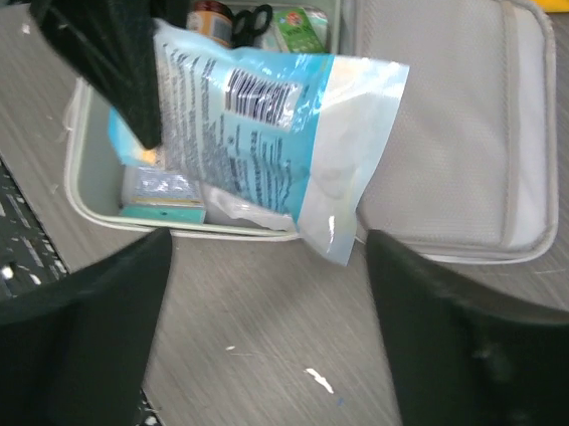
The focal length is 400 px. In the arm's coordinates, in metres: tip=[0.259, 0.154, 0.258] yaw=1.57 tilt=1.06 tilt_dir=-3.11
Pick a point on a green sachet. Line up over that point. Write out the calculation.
Green sachet: pixel (300, 30)
Spot straight below the gripper: (286, 253)
Error right in the picture ≈ 0.015 m
Error up in the picture ≈ 0.209 m
Picture right, in the arm's axes = (cos(yaw), sin(yaw)) = (cos(1.57), sin(1.57)) = (0.001, 1.000)
Picture up, in the arm's axes = (-sin(yaw), cos(yaw)) = (-1.000, 0.001)
Move = error right × picture right + error up × picture up = 0.015 × (0.001, 1.000) + 0.209 × (-1.000, 0.001) = (-0.209, 0.015) m
New position = tip + move = (0.259, 0.154) + (-0.209, 0.015) = (0.050, 0.169) m
Distance to move = √((-0.209)² + 0.015²) = 0.210 m
Already lined up (within 0.02 m)? 0.210 ≥ 0.02, so no
